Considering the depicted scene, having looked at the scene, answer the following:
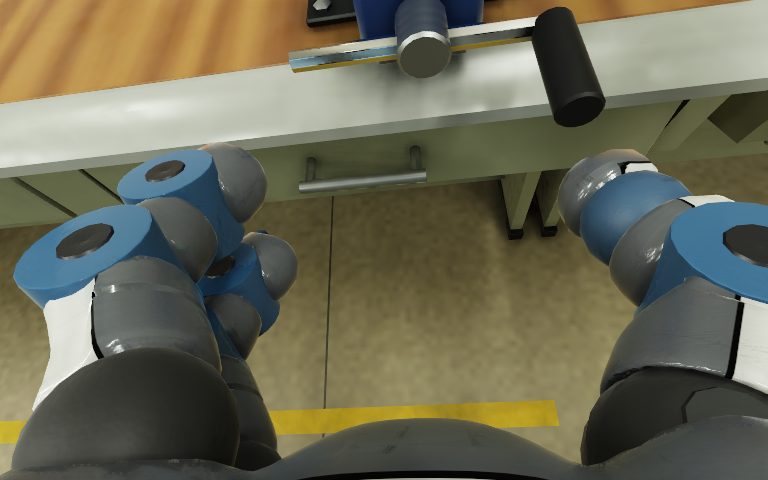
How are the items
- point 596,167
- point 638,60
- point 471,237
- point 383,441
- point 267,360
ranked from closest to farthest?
point 383,441, point 596,167, point 638,60, point 267,360, point 471,237

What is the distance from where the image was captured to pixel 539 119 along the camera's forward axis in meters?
0.313

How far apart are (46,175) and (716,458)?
1.549ft

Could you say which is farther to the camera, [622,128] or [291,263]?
[622,128]

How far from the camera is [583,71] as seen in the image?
14.7 centimetres

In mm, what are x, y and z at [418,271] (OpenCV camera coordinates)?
(88, 81, 1033)

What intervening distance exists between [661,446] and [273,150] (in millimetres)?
333

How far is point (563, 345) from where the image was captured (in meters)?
0.905

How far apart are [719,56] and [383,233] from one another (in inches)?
35.50

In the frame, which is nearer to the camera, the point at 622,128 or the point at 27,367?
the point at 622,128

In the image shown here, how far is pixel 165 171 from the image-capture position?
0.091m

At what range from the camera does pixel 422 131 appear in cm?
32.2

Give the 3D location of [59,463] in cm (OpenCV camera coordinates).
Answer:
(-3.4, 2.3, 4.2)

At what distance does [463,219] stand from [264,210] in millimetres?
576

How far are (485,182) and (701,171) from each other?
1.801ft

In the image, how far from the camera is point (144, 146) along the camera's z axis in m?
0.260

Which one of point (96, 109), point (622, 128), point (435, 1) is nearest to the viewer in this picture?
point (435, 1)

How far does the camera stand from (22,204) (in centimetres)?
40.1

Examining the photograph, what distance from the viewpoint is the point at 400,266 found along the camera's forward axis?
3.434 ft

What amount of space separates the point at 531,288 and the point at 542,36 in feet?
2.900

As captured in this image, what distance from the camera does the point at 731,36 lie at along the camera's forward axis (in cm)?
21.5

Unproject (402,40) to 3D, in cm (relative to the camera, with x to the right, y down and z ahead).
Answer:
(0.8, -8.4, 16.9)

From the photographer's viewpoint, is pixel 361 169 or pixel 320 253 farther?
pixel 320 253
